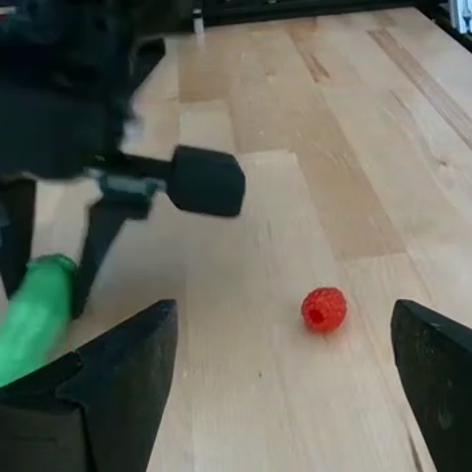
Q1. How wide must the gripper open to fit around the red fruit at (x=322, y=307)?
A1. 23mm

